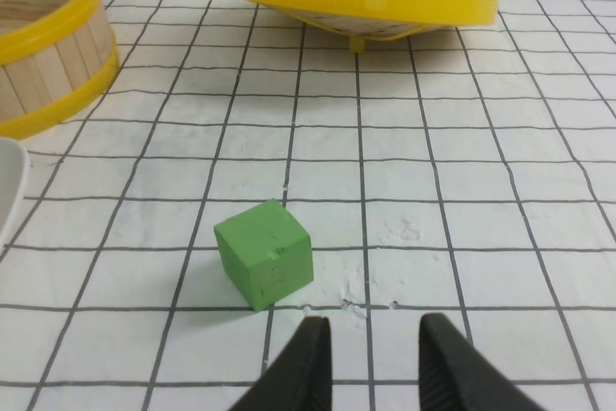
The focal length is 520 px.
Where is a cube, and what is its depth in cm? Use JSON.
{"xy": [263, 238], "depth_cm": 25.2}
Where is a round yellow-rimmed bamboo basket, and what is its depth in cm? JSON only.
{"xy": [44, 51], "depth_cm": 35.5}
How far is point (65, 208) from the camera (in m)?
0.317
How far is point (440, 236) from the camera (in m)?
0.307
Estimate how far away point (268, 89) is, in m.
0.424
